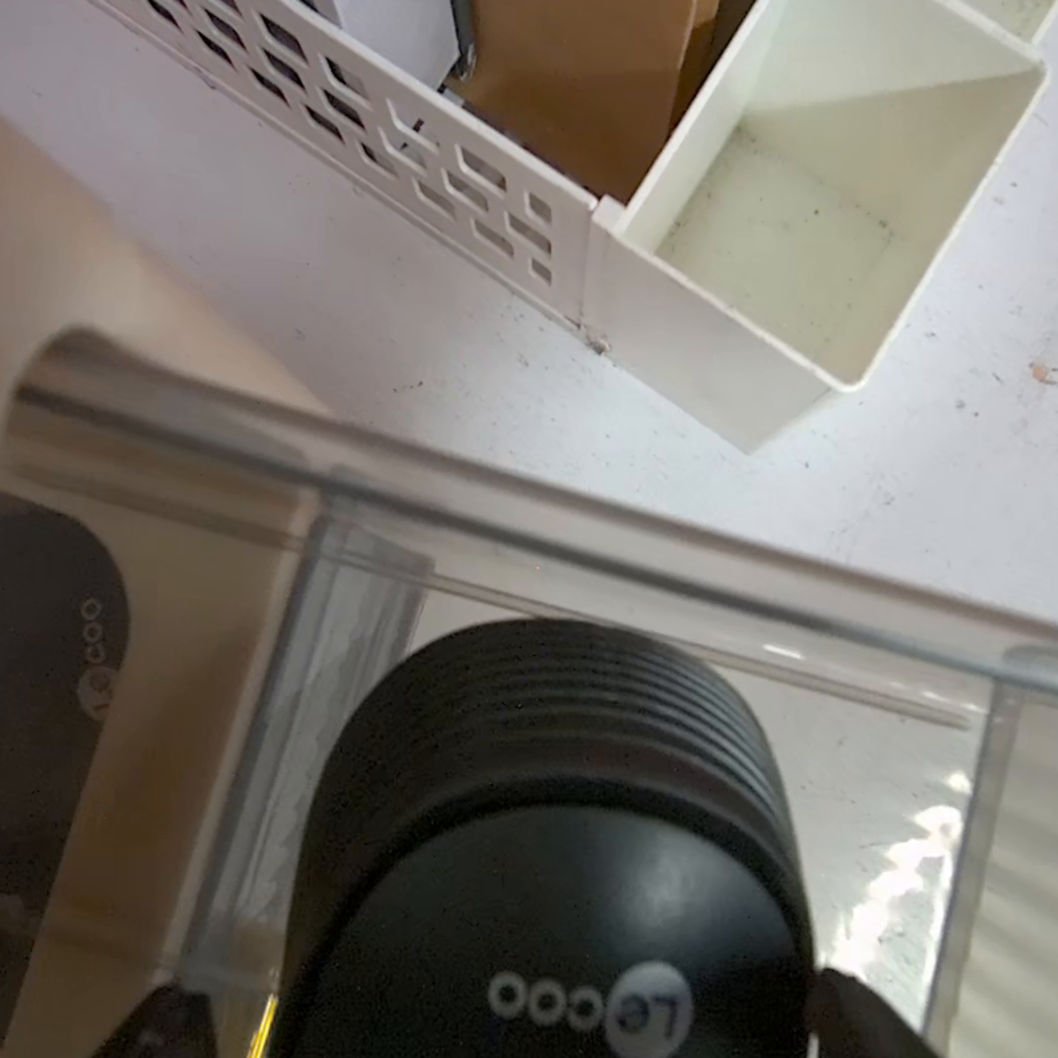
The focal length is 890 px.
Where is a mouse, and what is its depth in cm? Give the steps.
Pixel: (548, 796)
Edge pixels: (285, 964), (805, 1040)
Size in the image = √((805 - 285)² + (1040 - 964)²) = 526 px
True size ≈ 5.3 cm
Distance from the camera = focal length · true size / size in the image = 890 · 5.3 / 526 = 9.0 cm
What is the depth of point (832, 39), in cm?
23.0
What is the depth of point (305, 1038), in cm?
8.7
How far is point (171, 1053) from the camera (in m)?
0.088
